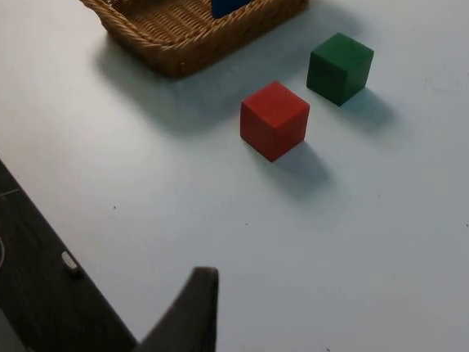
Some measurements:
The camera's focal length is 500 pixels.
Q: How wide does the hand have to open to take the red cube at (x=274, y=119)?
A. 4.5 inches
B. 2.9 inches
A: B.
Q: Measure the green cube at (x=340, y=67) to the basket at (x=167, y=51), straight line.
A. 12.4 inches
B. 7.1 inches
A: B.
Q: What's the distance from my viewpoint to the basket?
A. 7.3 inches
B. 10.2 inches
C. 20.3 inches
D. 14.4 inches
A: C.
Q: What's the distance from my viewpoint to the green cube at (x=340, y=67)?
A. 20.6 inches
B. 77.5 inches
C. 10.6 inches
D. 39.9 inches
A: A.
